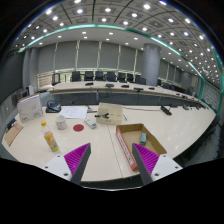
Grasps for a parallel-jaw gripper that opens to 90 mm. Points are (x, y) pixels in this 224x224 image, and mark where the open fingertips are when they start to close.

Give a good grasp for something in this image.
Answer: [[39, 129], [50, 124]]

